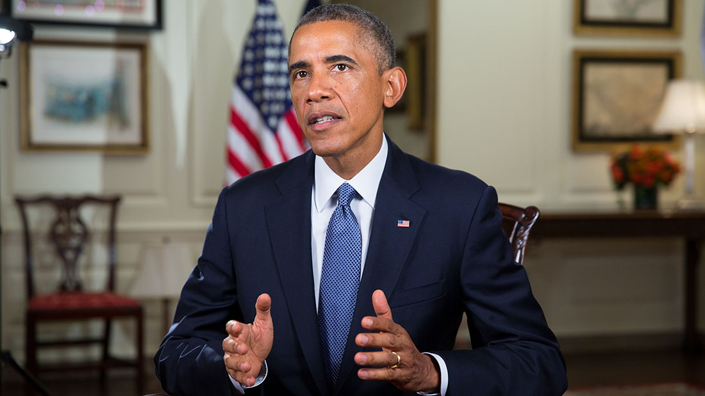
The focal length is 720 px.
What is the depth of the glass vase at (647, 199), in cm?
459.4
